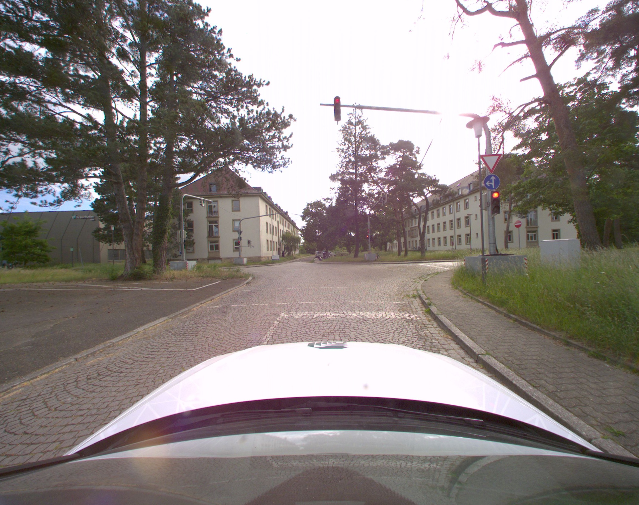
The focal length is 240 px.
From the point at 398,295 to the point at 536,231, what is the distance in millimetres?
49394

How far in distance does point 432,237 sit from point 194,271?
2368 inches

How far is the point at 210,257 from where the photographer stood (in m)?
42.1

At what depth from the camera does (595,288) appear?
3634 mm

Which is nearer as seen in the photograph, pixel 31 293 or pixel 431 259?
pixel 31 293

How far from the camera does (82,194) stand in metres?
10.6

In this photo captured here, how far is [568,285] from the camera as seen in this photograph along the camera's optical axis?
4507mm

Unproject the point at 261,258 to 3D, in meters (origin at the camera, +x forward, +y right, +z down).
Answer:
(42.34, -10.99, 1.32)

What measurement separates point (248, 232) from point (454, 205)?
4363 centimetres

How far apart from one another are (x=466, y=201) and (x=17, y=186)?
186ft

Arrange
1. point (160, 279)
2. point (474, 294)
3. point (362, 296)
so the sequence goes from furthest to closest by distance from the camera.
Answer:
point (160, 279) → point (362, 296) → point (474, 294)

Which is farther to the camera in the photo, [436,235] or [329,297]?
[436,235]

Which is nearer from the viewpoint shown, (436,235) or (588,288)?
(588,288)

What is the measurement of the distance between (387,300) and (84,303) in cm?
964

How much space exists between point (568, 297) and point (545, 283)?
76cm

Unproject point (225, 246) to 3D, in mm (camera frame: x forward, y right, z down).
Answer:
(42180, -17402, -861)

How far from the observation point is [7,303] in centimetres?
774

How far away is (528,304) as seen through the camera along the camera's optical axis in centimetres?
463

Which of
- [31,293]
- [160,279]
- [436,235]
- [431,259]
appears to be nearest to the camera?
[31,293]

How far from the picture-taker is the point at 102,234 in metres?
32.9

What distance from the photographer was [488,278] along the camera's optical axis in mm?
7171

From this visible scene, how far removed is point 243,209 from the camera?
42.3 m

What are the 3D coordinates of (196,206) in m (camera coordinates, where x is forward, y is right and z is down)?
(42.19, -22.53, -7.78)
